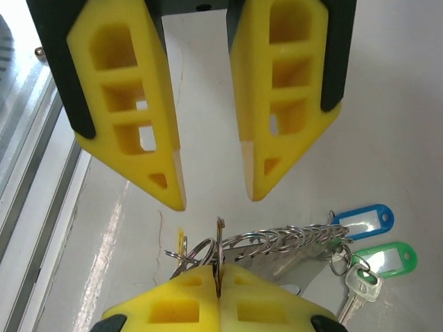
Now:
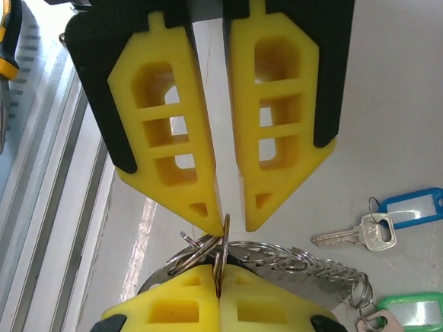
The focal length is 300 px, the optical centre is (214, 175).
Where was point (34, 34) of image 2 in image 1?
[8, 46]
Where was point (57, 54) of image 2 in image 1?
[31, 66]
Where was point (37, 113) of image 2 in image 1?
[5, 122]
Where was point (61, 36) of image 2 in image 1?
[37, 50]
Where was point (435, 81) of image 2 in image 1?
[376, 114]
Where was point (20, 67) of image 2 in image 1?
out of view
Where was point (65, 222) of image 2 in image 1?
[25, 232]
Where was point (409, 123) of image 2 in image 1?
[357, 148]
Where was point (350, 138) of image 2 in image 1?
[307, 159]
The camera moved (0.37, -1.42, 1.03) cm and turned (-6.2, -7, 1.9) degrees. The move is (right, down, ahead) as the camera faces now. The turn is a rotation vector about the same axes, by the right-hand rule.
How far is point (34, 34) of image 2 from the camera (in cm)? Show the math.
In image 1: (8, 46)
Lens distortion: small
Without the rotation = (8, 46) rotated by (6.2, 7, -1.9) degrees = (45, 23)
Parallax in x = 45 - 34 = 11 px
Pixels from centre = 45 - 214 = -169 px
Depth = (focal length * move right - pixels from centre * move ahead) / parallax = (300 * 0.37 - (-169) * 1.03) / 11 = (111 - (-174.07)) / 11 = 285.07 / 11 = 25.9 cm
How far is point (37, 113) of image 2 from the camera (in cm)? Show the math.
In image 1: (5, 122)
Lens distortion: small
Without the rotation = (5, 122) rotated by (6.2, 7, -1.9) degrees = (49, 99)
Parallax in y = 99 - 113 = -14 px
Pixels from centre = 99 - 175 = -76 px
Depth = (focal length * move down - pixels from centre * move ahead) / parallax = (300 * (-1.42) - (-76) * 1.03) / (-14) = (-426 - (-78.28)) / (-14) = -347.72 / (-14) = 24.8 cm
